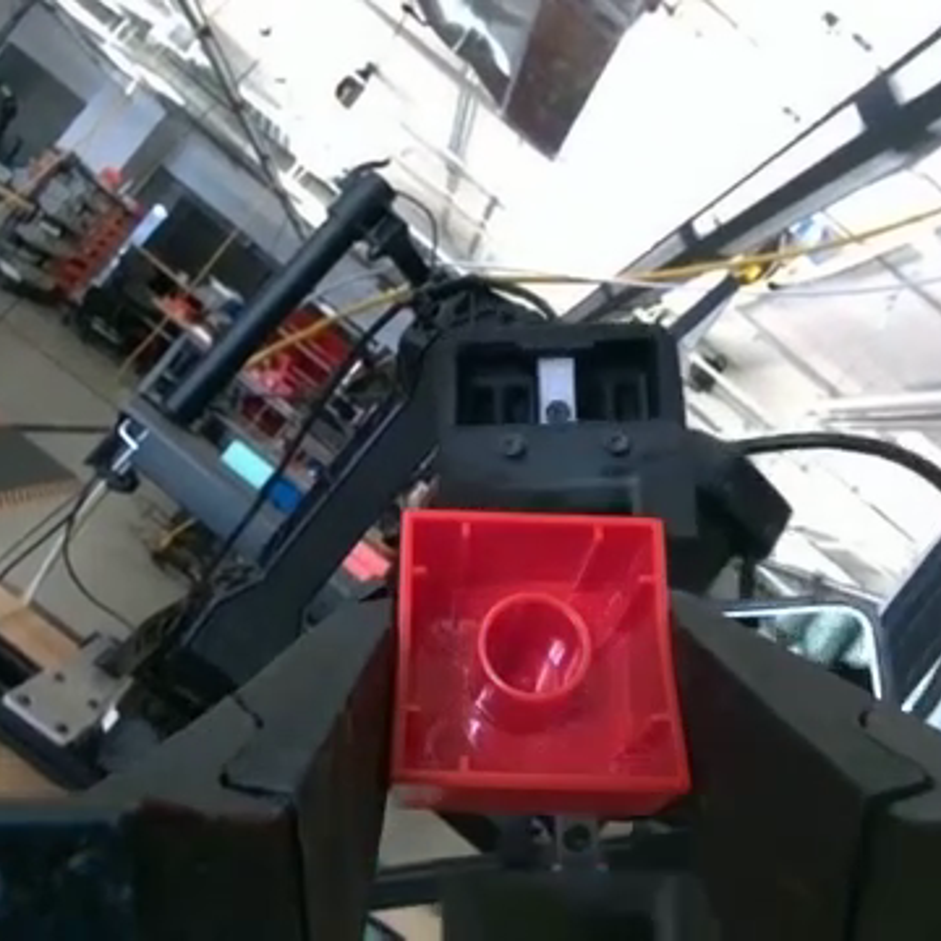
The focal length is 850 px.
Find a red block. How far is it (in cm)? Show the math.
Position in the image: (537, 704)
Opposite edges: (539, 812), (549, 517)
Size in the image = √((549 - 539)² + (812 - 517)²) = 295 px
Real size ≈ 3.5 cm
Depth = focal length × real size / size in the image = 850 × 3.5 / 295 = 10.1 cm
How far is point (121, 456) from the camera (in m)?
1.054
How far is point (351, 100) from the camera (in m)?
4.868
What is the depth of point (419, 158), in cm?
488.6
